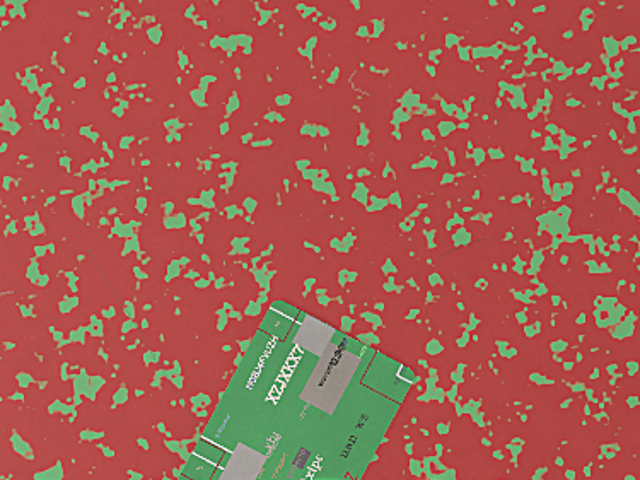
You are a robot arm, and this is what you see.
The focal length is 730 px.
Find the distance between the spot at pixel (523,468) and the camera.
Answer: That's 250 millimetres.
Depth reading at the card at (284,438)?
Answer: 249 millimetres or so.
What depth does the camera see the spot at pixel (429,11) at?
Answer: Close to 243 millimetres.
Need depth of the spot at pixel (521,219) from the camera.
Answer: 246 millimetres.
